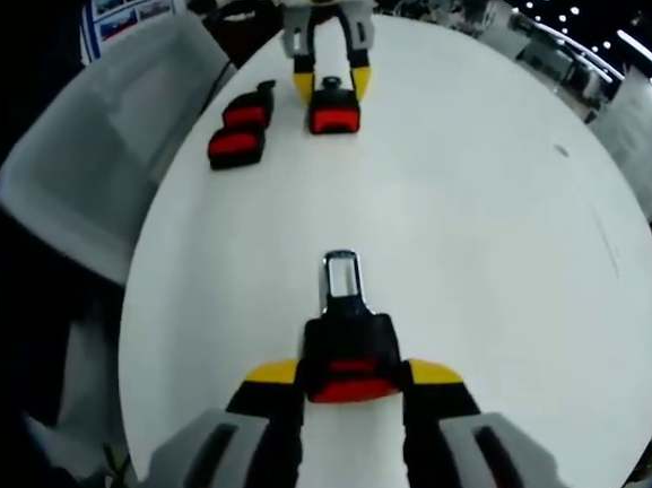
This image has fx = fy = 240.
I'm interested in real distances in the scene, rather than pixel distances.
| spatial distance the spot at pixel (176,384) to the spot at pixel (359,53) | 0.34 m. |
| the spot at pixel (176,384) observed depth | 0.12 m. |
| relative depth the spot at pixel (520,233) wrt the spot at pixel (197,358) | 0.04 m. |
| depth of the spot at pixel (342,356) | 0.11 m. |
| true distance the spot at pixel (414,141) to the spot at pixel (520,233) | 0.14 m. |
